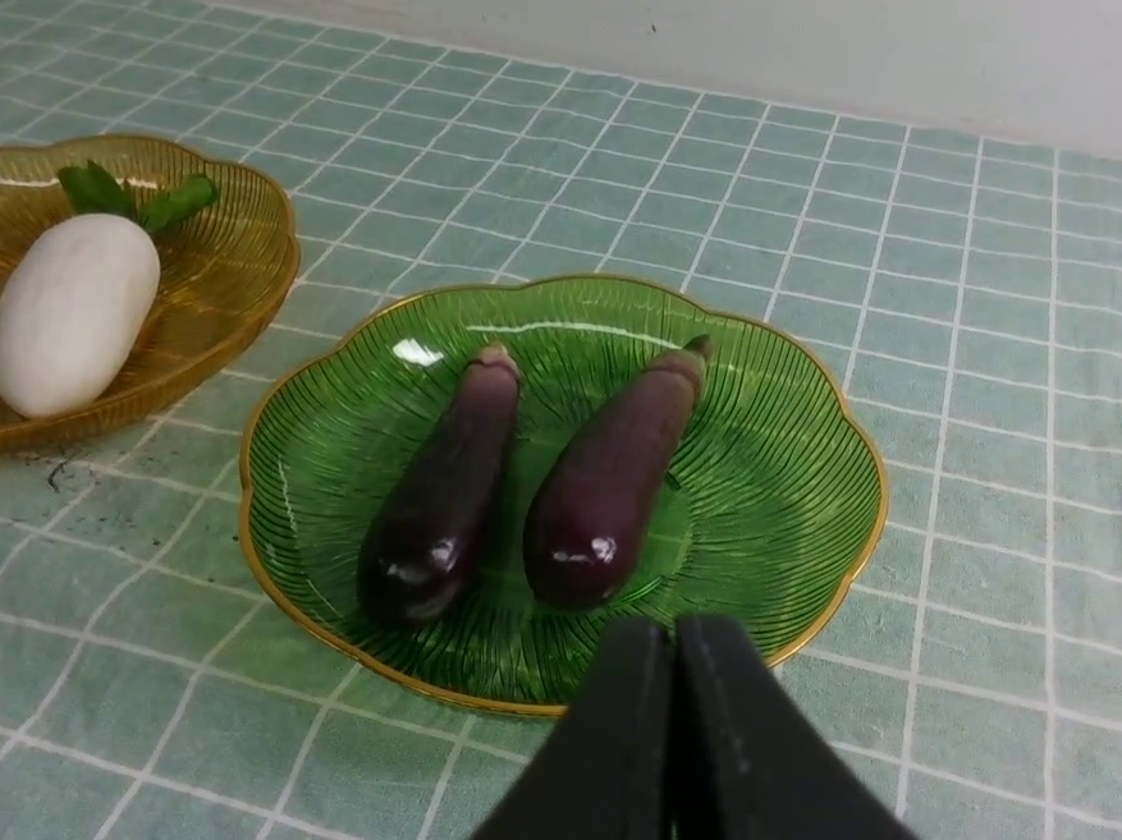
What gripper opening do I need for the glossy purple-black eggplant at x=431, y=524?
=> ~37 millimeters.
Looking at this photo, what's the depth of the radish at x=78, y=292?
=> ~513 millimeters.
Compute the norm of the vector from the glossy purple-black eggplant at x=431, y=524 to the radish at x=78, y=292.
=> ~215 millimeters.
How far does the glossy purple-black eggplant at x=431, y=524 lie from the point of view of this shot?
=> ~423 millimeters.
